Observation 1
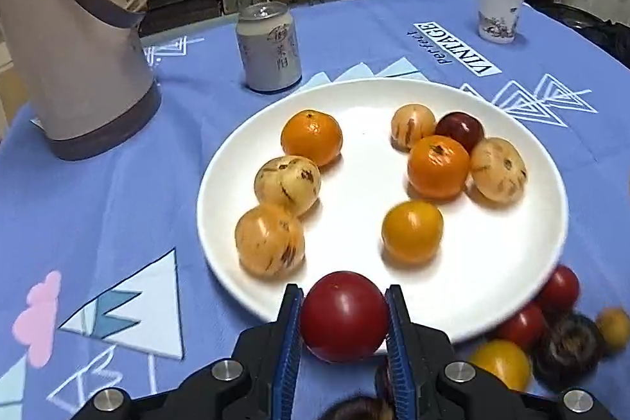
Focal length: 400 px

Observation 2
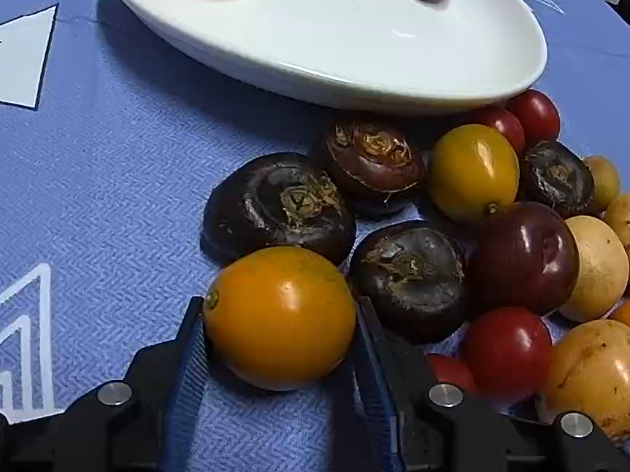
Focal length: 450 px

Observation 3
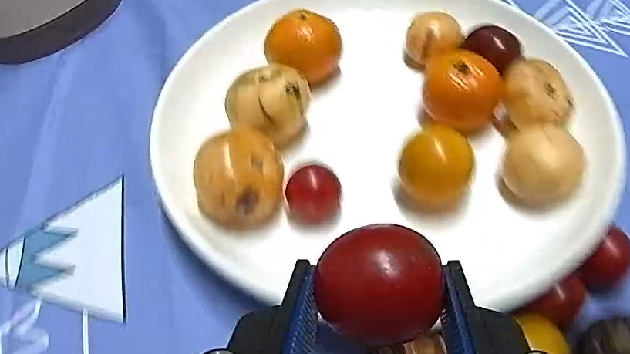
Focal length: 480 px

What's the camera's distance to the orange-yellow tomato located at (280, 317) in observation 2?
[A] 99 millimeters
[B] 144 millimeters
A
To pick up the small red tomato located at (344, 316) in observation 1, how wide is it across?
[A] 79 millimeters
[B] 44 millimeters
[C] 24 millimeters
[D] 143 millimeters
C
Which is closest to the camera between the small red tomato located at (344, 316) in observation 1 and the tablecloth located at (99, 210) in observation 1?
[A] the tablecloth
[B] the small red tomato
B
